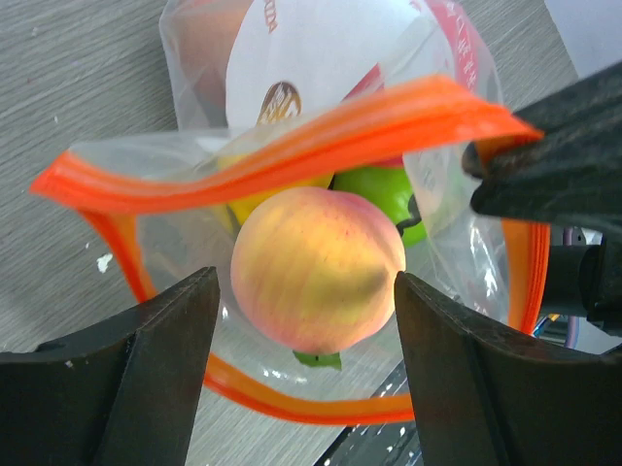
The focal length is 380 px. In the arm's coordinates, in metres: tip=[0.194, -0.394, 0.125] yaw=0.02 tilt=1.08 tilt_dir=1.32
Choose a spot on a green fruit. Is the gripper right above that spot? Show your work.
Green fruit: at (385, 186)
Spot straight below the gripper: (305, 277)
Error right in the image: about 0.053 m
Error up in the image: about 0.047 m
Image right, in the arm's axes = (cos(yaw), sin(yaw)) = (cos(0.02), sin(0.02)) = (1.000, 0.020)
Image up, in the arm's axes = (-sin(yaw), cos(yaw)) = (-0.020, 1.000)
Move = error right * image right + error up * image up = 0.053 * (1.000, 0.020) + 0.047 * (-0.020, 1.000) = (0.052, 0.048) m
New position = tip + move = (0.194, -0.394) + (0.052, 0.048) = (0.246, -0.346) m
Distance to move = sqrt(0.052^2 + 0.048^2) = 0.071 m
Lined up (within 0.02 m)? 0.071 >= 0.02, so no
